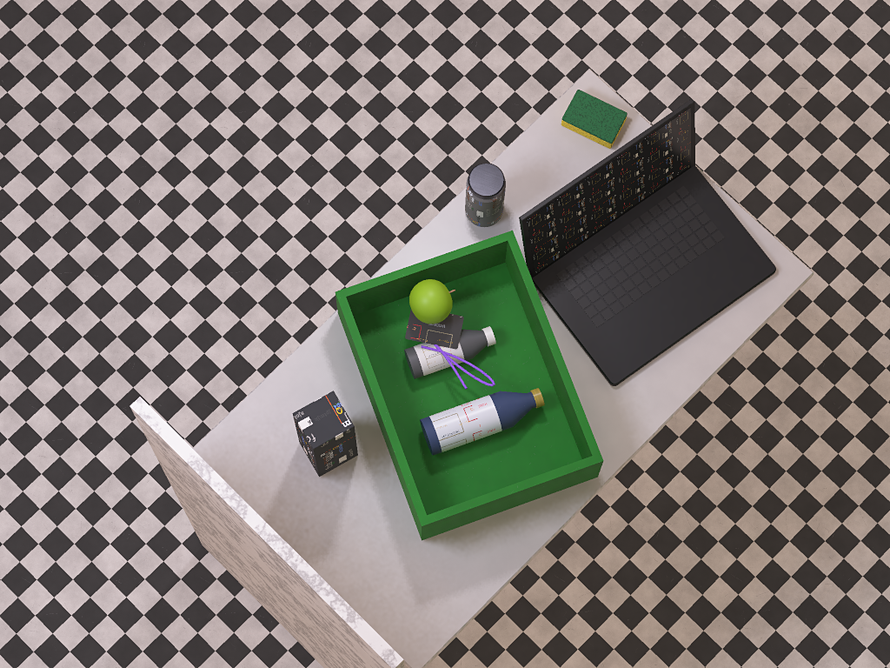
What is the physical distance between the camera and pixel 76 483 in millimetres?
4285

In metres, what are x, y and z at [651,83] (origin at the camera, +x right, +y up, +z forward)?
(0.415, 0.502, 4.518)

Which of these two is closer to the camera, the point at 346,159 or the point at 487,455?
the point at 487,455

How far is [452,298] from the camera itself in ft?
12.05

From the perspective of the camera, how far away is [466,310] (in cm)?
366.9

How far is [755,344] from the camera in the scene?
4.37 metres

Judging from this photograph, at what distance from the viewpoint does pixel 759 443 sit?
14.171 ft

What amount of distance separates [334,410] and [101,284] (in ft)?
3.67

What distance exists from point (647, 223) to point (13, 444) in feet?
4.48

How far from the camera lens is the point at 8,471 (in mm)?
4290

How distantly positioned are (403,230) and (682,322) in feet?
3.02

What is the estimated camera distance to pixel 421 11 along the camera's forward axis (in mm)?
4556

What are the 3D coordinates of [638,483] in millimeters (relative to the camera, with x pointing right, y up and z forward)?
(369, -285, 4296)

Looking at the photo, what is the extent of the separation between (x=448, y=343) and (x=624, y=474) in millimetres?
819

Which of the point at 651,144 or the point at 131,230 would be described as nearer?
the point at 651,144

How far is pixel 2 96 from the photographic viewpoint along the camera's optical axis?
14.756ft
